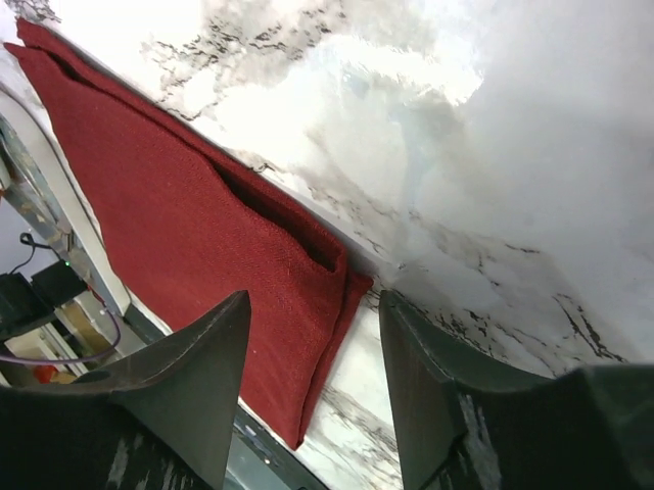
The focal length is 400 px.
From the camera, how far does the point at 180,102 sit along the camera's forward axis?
17.0 centimetres

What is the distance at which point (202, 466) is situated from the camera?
95mm

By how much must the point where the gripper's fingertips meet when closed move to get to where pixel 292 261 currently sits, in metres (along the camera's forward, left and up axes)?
(0.014, 0.009, 0.014)

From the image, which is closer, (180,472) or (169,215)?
(180,472)

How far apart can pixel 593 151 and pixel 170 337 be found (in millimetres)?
104

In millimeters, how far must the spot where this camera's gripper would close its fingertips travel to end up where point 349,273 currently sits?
18

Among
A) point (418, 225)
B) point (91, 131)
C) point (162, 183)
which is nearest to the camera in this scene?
point (418, 225)

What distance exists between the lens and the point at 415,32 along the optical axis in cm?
8.9

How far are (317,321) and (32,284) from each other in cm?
60.4

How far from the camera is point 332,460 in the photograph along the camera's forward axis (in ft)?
1.067

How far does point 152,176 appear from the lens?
0.223m

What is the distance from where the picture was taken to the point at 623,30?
0.067 meters

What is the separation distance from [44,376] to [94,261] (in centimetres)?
240.7

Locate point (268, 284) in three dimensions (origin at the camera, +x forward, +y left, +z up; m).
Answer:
(0.194, 0.030, -0.018)

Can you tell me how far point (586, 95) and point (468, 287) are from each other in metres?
0.062

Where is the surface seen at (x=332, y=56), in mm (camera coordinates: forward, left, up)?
(108, -1, 51)

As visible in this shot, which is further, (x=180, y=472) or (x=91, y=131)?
(x=91, y=131)

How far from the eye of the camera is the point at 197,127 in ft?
0.565

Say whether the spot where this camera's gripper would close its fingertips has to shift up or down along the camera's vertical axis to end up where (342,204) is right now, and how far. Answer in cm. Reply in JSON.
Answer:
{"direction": "up", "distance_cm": 3.4}

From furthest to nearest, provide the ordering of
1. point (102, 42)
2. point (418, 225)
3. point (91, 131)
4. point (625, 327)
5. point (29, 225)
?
point (29, 225) > point (91, 131) > point (102, 42) > point (418, 225) > point (625, 327)

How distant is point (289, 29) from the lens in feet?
0.366

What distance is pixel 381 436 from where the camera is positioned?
0.755 feet

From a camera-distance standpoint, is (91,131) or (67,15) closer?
(67,15)

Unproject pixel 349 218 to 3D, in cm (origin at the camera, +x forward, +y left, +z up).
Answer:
(14.1, -0.7, 1.0)

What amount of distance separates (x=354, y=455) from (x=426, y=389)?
0.775ft

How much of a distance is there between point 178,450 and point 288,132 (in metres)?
0.099

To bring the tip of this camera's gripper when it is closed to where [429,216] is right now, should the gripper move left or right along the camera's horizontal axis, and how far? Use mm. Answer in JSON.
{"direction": "right", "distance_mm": 35}
